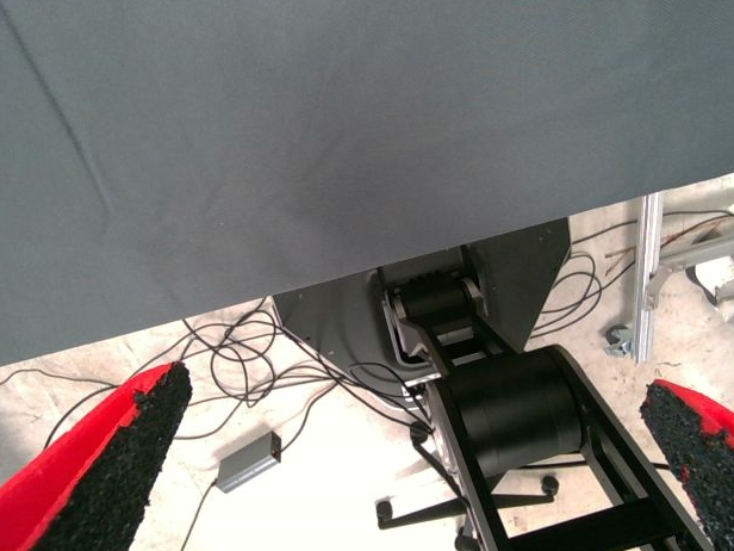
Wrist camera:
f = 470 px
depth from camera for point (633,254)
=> approximately 130.0 cm
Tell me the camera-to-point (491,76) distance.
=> approximately 22.0 cm
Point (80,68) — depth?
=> approximately 19.4 cm
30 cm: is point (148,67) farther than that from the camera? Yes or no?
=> no
